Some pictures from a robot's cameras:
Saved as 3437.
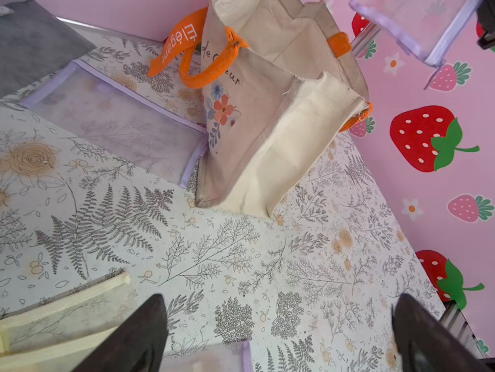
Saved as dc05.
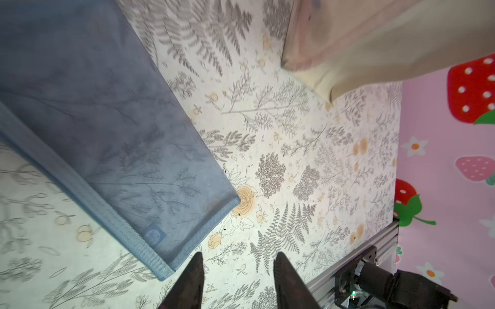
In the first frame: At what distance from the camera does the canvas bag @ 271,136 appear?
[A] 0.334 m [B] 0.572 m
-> [A] 0.334 m
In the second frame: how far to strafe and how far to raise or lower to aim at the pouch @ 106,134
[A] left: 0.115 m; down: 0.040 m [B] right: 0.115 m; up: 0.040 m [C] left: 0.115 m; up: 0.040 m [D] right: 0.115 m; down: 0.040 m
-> [C] left: 0.115 m; up: 0.040 m
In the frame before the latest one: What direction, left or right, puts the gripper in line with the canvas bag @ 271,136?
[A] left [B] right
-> [A] left
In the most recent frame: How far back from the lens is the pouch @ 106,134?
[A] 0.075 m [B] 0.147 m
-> [B] 0.147 m
